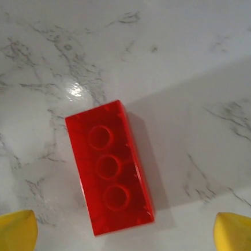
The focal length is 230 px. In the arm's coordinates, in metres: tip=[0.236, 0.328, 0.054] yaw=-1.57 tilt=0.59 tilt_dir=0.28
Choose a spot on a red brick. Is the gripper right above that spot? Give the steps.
Red brick: at (110, 167)
Spot straight below the gripper: (132, 213)
Gap right in the picture: about -0.012 m
Gap up in the picture: about 0.022 m
Picture right, in the arm's axes = (cos(yaw), sin(yaw)) = (cos(-1.57), sin(-1.57)) = (0.001, -1.000)
Picture up, in the arm's axes = (-sin(yaw), cos(yaw)) = (1.000, 0.001)
Move = gap right * picture right + gap up * picture up = -0.012 * (0.001, -1.000) + 0.022 * (1.000, 0.001) = (0.022, 0.012) m
New position = tip + move = (0.236, 0.328) + (0.022, 0.012) = (0.258, 0.340) m
Distance to move = sqrt(0.022^2 + 0.012^2) = 0.025 m
Lined up (within 0.02 m)? 0.025 >= 0.02, so no
